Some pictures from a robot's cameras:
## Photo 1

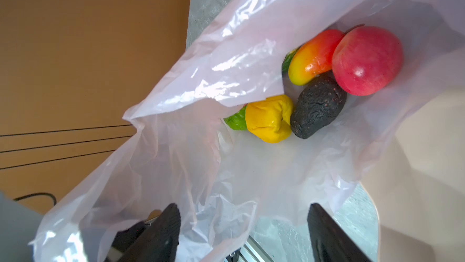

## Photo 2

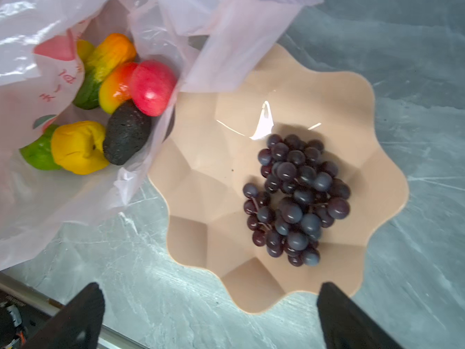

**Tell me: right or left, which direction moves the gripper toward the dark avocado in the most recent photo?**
Left

